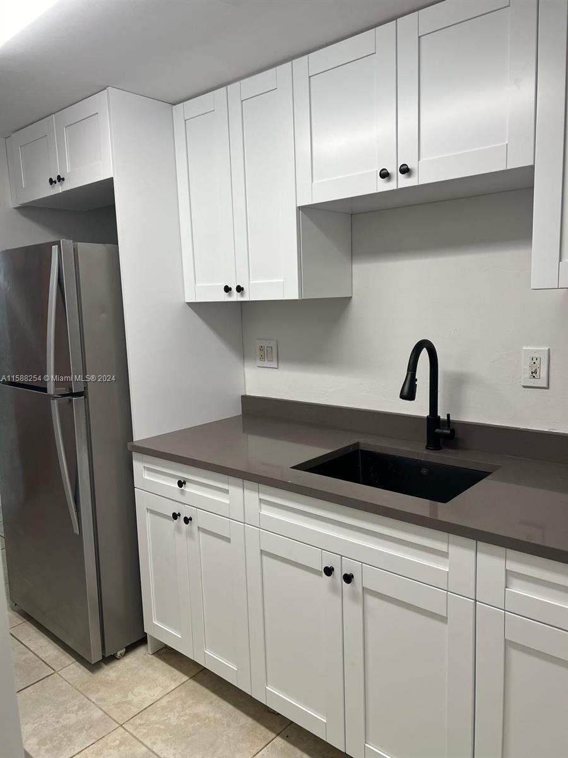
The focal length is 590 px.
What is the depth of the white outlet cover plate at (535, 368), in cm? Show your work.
Endpoints: (536, 347), (535, 388)
Real size ≈ 12.6 cm
Size in the image = √((536 − 535)² + (388 − 347)²) = 41 px
Depth = focal length × real size ÷ size in the image = 590 × 12.6 ÷ 41 = 181.3 cm
